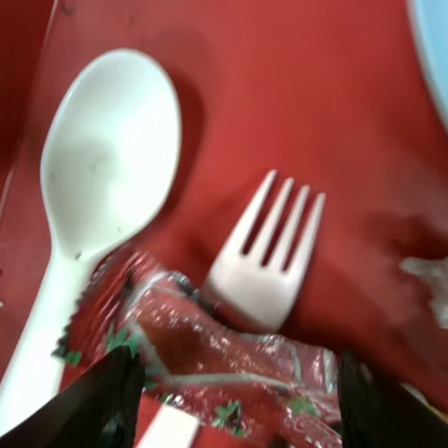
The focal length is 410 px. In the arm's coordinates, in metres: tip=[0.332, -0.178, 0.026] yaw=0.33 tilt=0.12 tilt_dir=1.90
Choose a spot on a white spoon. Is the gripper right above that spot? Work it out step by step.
White spoon: at (112, 142)
Going straight down, the gripper lands at: (237, 328)
Gap right in the image ≈ -0.033 m
Gap up in the image ≈ 0.048 m
Image right, in the arm's axes = (cos(yaw), sin(yaw)) = (cos(0.33), sin(0.33)) = (0.946, 0.324)
Image up, in the arm's axes = (-sin(yaw), cos(yaw)) = (-0.324, 0.946)
Move = gap right · image right + gap up · image up = -0.033 · (0.946, 0.324) + 0.048 · (-0.324, 0.946) = (-0.047, 0.035) m
New position = tip + move = (0.332, -0.178) + (-0.047, 0.035) = (0.285, -0.143) m
Length of the move = √((-0.047)² + 0.035²) = 0.059 m
Lined up (within 0.02 m)? 0.059 ≥ 0.02, so no
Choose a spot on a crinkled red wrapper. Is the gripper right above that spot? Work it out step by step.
Crinkled red wrapper: at (252, 381)
Going straight down, the gripper lands at: (237, 328)
Gap right in the image ≈ 0.004 m
Gap up in the image ≈ -0.014 m
Image right, in the arm's axes = (cos(yaw), sin(yaw)) = (cos(0.33), sin(0.33)) = (0.946, 0.324)
Image up, in the arm's axes = (-sin(yaw), cos(yaw)) = (-0.324, 0.946)
Move = gap right · image right + gap up · image up = 0.004 · (0.946, 0.324) + (-0.014) · (-0.324, 0.946) = (0.008, -0.012) m
New position = tip + move = (0.332, -0.178) + (0.008, -0.012) = (0.340, -0.190) m
Length of the move = √(0.008² + (-0.012)²) = 0.014 m
Lined up (within 0.02 m)? 0.014 < 0.02, so yes
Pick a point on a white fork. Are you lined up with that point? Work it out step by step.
White fork: at (252, 286)
Going straight down, the gripper lands at: (237, 328)
Gap right in the image ≈ 0.004 m
Gap up in the image ≈ 0.008 m
Image right, in the arm's axes = (cos(yaw), sin(yaw)) = (cos(0.33), sin(0.33)) = (0.946, 0.324)
Image up, in the arm's axes = (-sin(yaw), cos(yaw)) = (-0.324, 0.946)
Move = gap right · image right + gap up · image up = 0.004 · (0.946, 0.324) + 0.008 · (-0.324, 0.946) = (0.001, 0.009) m
New position = tip + move = (0.332, -0.178) + (0.001, 0.009) = (0.333, -0.169) m
Length of the move = √(0.001² + 0.009²) = 0.009 m
Lined up (within 0.02 m)? 0.009 < 0.02, so yes
